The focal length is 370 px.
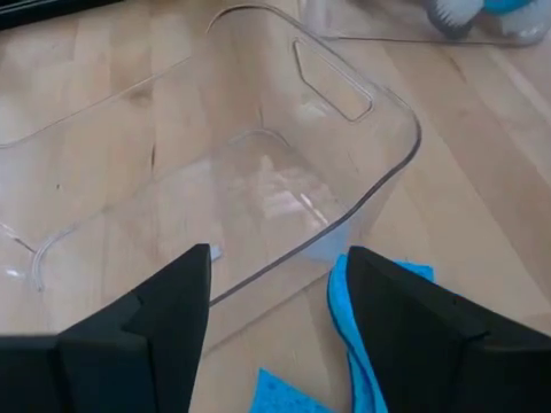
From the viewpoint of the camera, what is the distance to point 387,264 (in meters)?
0.094

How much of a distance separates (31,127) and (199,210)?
0.720ft

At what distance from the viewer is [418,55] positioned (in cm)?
36.7

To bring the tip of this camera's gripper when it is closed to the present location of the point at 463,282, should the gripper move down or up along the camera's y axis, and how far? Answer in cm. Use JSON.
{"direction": "down", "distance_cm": 3.1}

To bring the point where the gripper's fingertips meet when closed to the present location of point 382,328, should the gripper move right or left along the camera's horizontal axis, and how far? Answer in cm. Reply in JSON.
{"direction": "right", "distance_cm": 2.3}

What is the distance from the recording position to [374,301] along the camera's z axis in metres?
0.090

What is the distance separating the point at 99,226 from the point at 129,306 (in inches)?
10.02

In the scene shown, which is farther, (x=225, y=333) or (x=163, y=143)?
(x=163, y=143)

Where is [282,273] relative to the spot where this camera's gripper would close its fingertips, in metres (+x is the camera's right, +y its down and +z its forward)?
(0.003, 0.028, 0.150)

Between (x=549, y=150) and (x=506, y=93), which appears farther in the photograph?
(x=506, y=93)

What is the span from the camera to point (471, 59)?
0.357 metres

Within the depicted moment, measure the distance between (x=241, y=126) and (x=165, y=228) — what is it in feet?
0.386

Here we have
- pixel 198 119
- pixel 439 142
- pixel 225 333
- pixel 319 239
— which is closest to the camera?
pixel 225 333

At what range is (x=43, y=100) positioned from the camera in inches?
15.11

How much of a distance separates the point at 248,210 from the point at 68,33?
0.364 m

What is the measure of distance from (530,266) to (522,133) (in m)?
0.115

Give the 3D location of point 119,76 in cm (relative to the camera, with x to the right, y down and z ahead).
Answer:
(-17.1, -14.3, 39.3)

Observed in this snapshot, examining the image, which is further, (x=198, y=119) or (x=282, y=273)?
(x=198, y=119)

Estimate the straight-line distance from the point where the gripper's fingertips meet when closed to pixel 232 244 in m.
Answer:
0.169

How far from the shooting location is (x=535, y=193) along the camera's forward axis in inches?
10.85

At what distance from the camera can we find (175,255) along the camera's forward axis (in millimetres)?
274

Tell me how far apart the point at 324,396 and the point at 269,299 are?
66 mm

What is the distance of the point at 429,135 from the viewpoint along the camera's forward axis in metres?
0.312

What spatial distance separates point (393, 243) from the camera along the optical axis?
0.868 feet

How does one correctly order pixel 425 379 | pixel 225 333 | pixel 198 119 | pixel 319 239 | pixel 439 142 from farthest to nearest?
pixel 198 119
pixel 439 142
pixel 319 239
pixel 225 333
pixel 425 379

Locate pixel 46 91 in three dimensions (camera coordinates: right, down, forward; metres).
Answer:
(-0.255, -0.129, 0.392)

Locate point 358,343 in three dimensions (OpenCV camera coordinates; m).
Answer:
(0.044, 0.074, 0.205)
